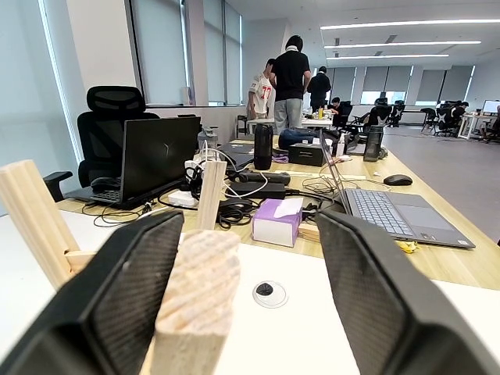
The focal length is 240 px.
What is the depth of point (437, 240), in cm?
53.8
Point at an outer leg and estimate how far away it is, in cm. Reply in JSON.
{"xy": [194, 297], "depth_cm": 7.7}
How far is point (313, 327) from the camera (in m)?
0.330
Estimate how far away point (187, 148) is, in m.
0.877
